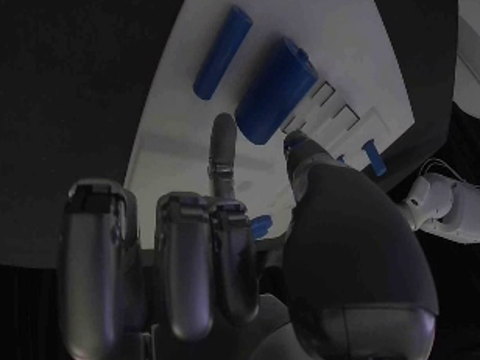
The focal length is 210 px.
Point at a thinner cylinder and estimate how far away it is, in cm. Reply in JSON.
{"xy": [222, 53], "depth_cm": 11.2}
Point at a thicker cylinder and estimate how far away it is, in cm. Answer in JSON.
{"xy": [276, 89], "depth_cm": 12.9}
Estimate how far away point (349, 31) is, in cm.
14.5
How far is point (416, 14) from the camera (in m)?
0.149
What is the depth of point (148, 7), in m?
0.093
